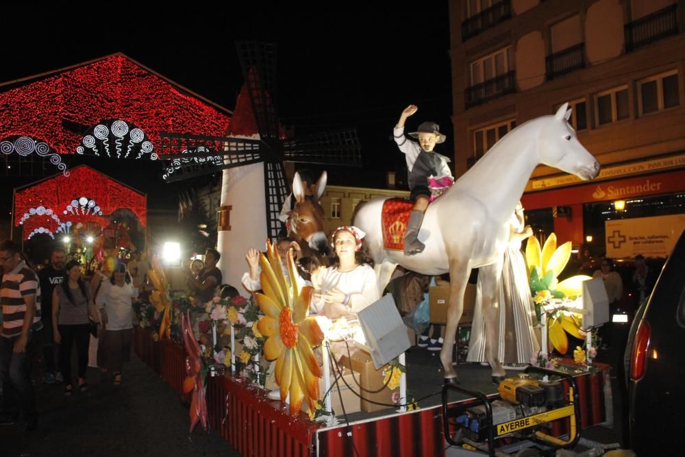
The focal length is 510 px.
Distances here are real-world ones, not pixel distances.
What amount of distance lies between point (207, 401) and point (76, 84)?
9609mm

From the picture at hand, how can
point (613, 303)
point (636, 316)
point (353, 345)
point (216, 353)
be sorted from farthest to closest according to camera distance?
point (613, 303) > point (216, 353) > point (353, 345) > point (636, 316)

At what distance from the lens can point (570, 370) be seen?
16.9ft

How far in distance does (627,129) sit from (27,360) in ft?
53.6

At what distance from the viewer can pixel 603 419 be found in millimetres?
5113

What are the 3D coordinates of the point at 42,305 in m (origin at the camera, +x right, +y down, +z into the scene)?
(-4.68, 1.20, 7.99)

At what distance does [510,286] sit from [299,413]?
9.58 feet

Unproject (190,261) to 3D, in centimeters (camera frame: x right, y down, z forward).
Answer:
(-312, 67, 1045)

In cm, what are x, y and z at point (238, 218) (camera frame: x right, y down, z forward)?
(-213, -21, 1045)

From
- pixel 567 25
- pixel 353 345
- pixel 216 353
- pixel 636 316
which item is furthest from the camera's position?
pixel 567 25

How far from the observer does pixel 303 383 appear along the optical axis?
3.56m

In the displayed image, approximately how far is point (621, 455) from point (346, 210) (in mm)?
32363

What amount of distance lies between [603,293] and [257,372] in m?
3.49

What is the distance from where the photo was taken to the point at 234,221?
10453mm

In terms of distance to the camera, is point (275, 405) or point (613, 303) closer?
point (275, 405)

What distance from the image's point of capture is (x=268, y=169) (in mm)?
10773

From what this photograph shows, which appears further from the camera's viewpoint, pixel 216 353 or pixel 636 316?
pixel 216 353

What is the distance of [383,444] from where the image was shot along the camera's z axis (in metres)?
3.75

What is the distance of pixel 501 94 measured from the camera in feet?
62.7

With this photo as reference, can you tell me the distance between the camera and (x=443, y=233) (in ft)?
16.0

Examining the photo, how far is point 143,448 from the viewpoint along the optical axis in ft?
17.7

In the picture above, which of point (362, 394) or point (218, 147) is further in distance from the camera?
point (218, 147)

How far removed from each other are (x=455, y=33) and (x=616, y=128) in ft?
27.0
